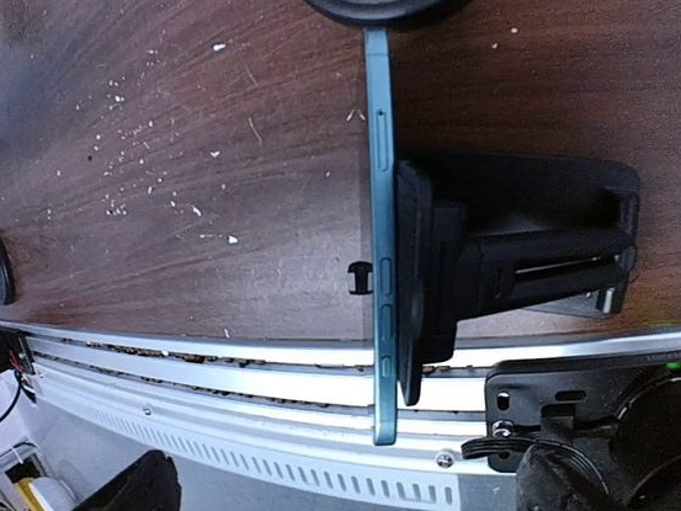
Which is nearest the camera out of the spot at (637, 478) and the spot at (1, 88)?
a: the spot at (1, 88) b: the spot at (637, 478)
b

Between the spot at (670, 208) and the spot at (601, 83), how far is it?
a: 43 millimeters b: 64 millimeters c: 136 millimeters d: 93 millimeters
b

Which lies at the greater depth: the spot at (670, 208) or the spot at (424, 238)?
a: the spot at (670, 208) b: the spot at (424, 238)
a

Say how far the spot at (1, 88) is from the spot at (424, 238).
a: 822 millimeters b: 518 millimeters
b

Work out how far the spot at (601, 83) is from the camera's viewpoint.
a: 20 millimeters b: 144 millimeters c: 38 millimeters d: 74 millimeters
b

